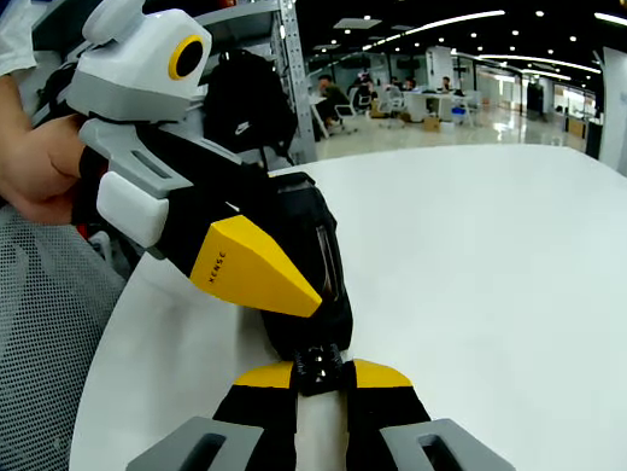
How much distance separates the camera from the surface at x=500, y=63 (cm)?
371.3 cm

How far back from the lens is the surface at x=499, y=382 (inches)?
3.9 in

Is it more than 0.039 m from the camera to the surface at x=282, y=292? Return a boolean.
True

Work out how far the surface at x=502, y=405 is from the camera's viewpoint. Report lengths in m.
0.087 m

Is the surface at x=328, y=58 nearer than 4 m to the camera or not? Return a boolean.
False

